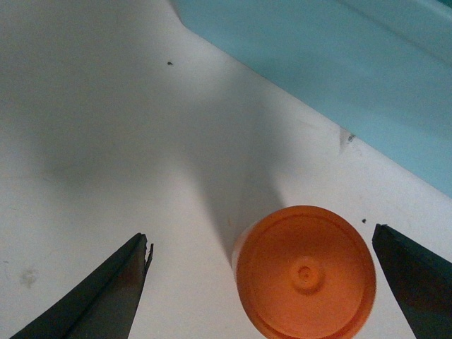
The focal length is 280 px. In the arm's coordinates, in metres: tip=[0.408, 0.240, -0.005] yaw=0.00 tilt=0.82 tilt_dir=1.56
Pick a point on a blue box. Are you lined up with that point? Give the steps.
Blue box: at (339, 56)
Going straight down, the gripper lands at: (248, 235)
Gap right in the picture ~ 0.043 m
Gap up in the picture ~ 0.081 m
Picture right, in the arm's axes = (cos(yaw), sin(yaw)) = (cos(0.00), sin(0.00)) = (1.000, 0.000)
Picture up, in the arm's axes = (-sin(yaw), cos(yaw)) = (0.000, 1.000)
Move = gap right * picture right + gap up * picture up = 0.043 * (1.000, 0.000) + 0.081 * (0.000, 1.000) = (0.043, 0.081) m
Target = tip + move = (0.408, 0.240) + (0.043, 0.081) = (0.451, 0.321) m
Distance to move = sqrt(0.043**2 + 0.081**2) = 0.092 m
Lined up (within 0.02 m)? 0.092 >= 0.02, so no
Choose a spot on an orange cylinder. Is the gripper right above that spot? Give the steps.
Orange cylinder: at (303, 272)
Going straight down, the gripper lands at: (248, 235)
Gap right in the picture ~ 0.017 m
Gap up in the picture ~ -0.012 m
Picture right, in the arm's axes = (cos(yaw), sin(yaw)) = (cos(0.00), sin(0.00)) = (1.000, 0.000)
Picture up, in the arm's axes = (-sin(yaw), cos(yaw)) = (0.000, 1.000)
Move = gap right * picture right + gap up * picture up = 0.017 * (1.000, 0.000) + (-0.012) * (0.000, 1.000) = (0.017, -0.012) m
Target = tip + move = (0.408, 0.240) + (0.017, -0.012) = (0.425, 0.228) m
Distance to move = sqrt(0.017**2 + (-0.012)**2) = 0.021 m
Lined up (within 0.02 m)? 0.021 >= 0.02, so no
